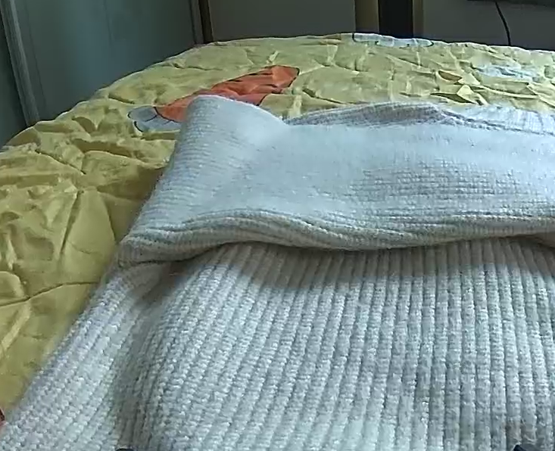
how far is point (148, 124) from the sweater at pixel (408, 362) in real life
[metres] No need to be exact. About 0.33 m
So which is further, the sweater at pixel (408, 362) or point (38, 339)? Point (38, 339)
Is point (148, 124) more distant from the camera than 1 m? No
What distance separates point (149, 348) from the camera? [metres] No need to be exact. About 0.19 m
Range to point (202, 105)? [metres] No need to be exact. About 0.35 m
